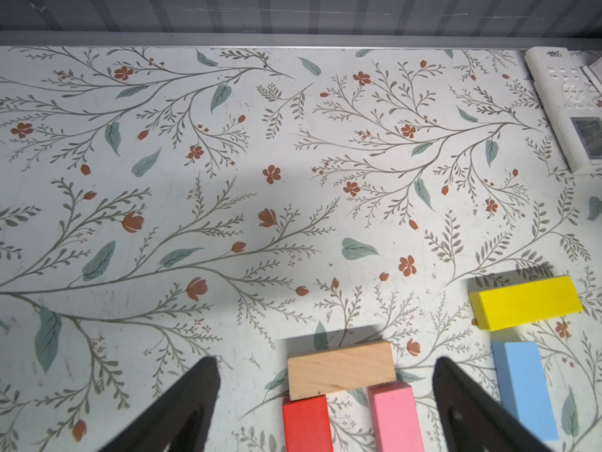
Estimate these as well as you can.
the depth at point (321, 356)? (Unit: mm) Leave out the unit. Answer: 178
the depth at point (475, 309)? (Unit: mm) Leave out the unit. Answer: 198
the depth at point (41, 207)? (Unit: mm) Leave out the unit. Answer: 221
